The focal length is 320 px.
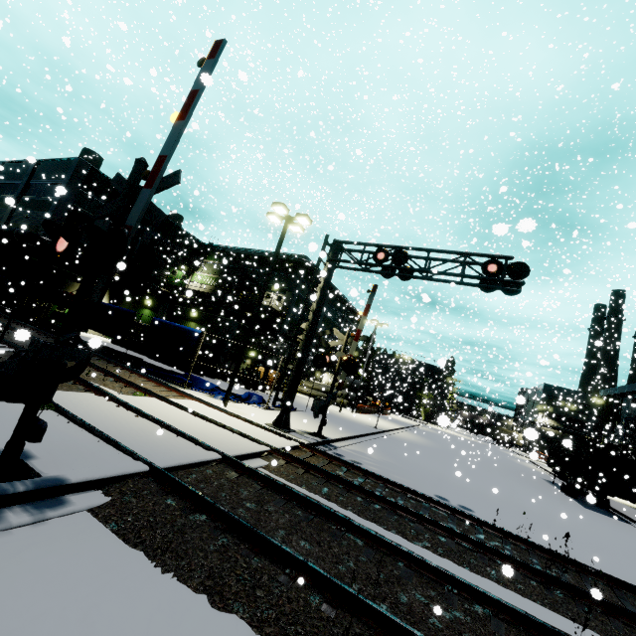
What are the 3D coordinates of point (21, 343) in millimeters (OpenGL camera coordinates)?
(-14123, -1207, -15141)

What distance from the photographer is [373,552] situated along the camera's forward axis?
227 inches

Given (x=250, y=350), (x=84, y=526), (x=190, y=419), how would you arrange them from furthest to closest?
(x=250, y=350), (x=190, y=419), (x=84, y=526)

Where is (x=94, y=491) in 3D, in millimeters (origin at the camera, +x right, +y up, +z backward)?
(-3574, -2778, -5094)

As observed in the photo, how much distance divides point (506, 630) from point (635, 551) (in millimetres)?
13263

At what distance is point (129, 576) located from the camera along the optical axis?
3.71 m

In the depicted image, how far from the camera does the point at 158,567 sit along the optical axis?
3.98 m

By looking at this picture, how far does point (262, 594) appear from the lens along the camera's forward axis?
397 centimetres

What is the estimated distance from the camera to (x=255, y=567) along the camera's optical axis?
436cm

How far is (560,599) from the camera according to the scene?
630 cm

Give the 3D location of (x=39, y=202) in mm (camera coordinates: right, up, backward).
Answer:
(-26242, 10899, -29938)

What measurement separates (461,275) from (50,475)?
12565 mm

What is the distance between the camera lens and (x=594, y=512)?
19.0 m

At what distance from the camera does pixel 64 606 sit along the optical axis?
122 inches

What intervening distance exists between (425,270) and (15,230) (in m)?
33.2

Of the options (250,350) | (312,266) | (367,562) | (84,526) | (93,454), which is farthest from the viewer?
(312,266)

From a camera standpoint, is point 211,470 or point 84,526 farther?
point 211,470

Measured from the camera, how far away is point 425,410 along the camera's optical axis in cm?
6769

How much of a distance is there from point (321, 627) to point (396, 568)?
2330mm

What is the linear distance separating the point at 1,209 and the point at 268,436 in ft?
133

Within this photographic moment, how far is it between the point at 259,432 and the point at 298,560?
24.5 feet

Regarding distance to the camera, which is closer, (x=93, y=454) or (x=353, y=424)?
(x=93, y=454)

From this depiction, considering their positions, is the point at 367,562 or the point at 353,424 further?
the point at 353,424
